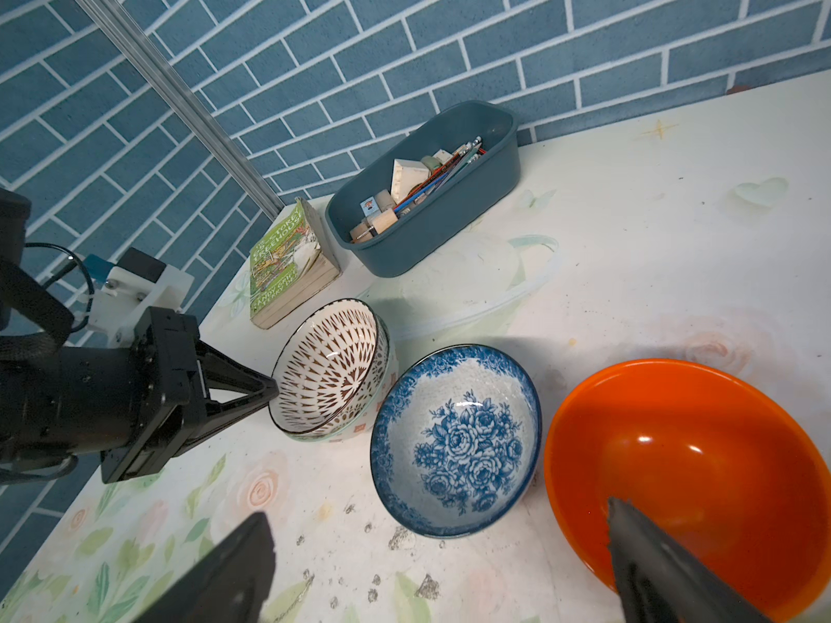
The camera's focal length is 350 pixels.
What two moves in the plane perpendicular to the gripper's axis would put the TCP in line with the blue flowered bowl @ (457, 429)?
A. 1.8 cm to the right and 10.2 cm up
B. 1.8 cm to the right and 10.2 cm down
B
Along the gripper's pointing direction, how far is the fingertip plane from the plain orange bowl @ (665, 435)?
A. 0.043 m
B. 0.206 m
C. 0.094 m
C
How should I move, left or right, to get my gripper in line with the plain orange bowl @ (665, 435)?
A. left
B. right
B
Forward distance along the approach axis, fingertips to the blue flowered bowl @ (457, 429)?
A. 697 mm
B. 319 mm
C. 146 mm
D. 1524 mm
C
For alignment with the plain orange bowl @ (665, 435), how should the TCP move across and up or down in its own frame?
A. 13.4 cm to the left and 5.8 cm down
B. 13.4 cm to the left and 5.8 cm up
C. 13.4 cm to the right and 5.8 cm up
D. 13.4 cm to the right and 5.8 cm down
D
